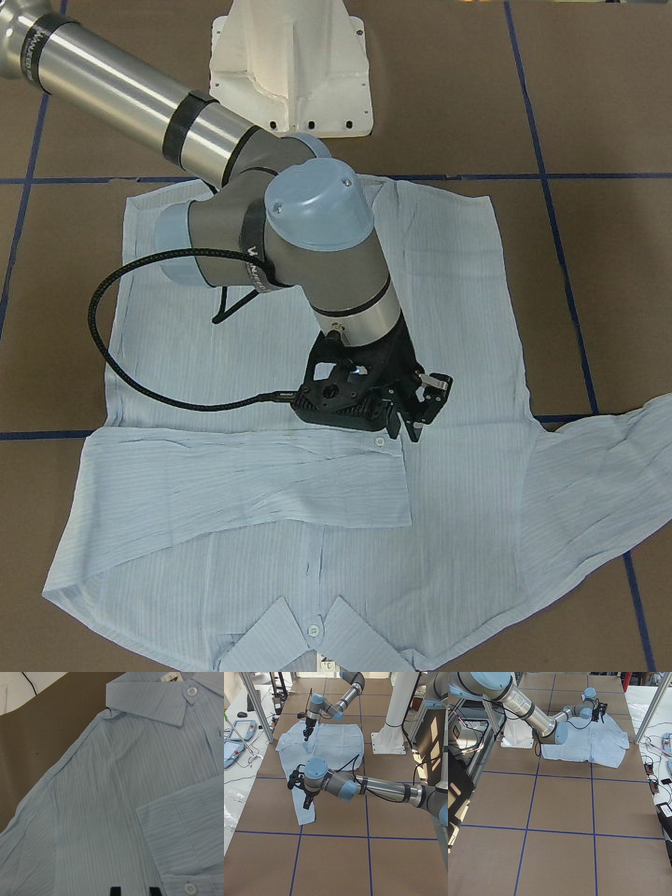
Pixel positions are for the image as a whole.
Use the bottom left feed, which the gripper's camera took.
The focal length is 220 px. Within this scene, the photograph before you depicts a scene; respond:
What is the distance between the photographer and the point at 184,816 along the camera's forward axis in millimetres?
250

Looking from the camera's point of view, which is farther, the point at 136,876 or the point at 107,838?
the point at 107,838

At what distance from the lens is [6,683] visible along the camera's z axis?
0.65 m

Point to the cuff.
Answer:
(199,840)

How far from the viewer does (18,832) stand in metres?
0.36

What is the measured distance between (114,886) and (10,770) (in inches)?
10.97

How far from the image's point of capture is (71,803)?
0.33 metres

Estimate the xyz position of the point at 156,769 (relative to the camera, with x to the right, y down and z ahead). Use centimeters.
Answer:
(5.7, -1.8, 27.8)

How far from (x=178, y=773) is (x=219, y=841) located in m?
0.09

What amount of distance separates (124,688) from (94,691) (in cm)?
5.6

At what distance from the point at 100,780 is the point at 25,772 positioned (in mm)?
158

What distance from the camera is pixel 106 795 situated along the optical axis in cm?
30.3

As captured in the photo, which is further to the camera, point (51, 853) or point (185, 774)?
point (51, 853)

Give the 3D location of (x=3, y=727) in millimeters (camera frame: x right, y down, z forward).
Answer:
(-218, -114, 437)

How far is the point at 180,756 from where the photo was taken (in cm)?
26.7

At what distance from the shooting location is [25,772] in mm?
385

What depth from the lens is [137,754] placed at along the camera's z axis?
294 mm
